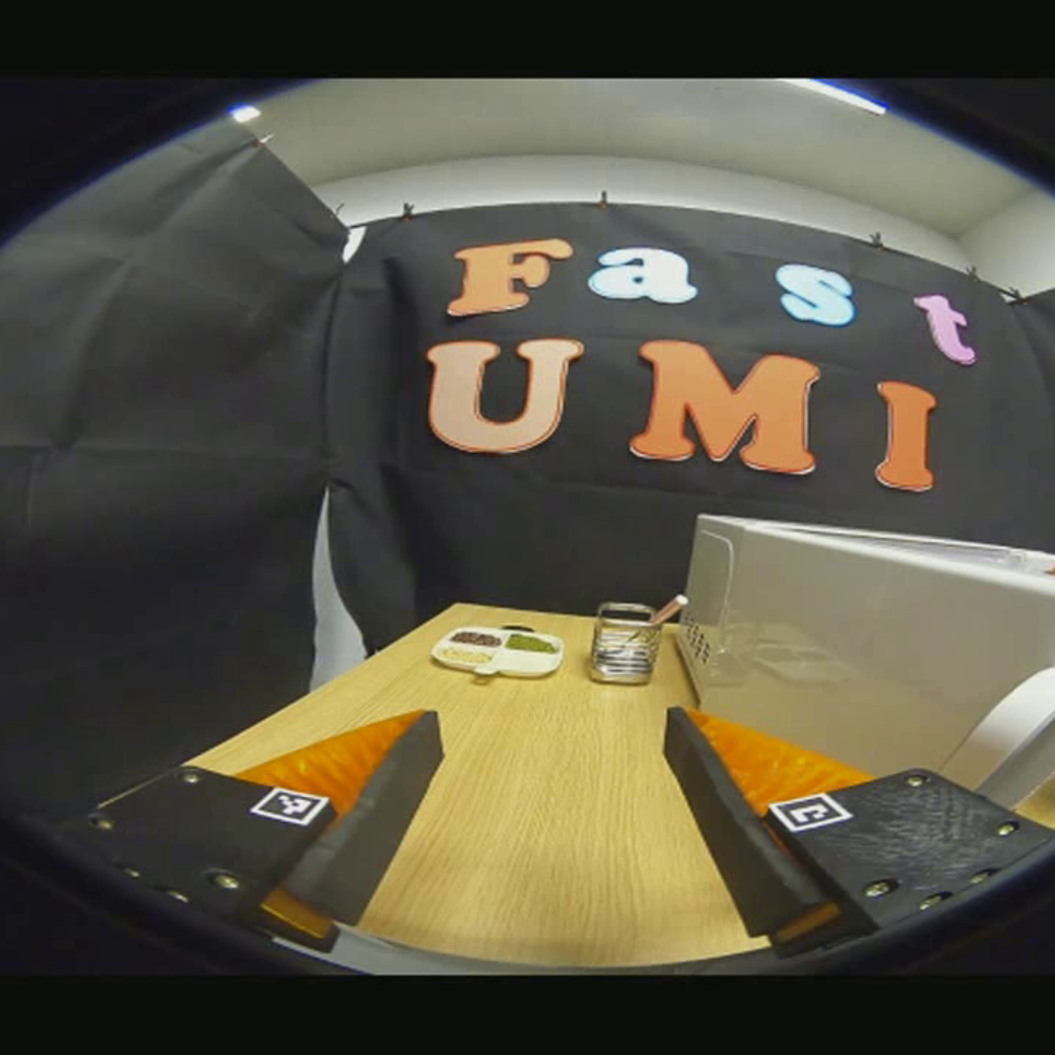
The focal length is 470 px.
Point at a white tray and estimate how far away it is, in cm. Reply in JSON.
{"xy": [522, 664], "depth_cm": 57.1}
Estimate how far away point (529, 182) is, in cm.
102.8
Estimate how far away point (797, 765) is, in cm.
10.1
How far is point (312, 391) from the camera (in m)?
1.02
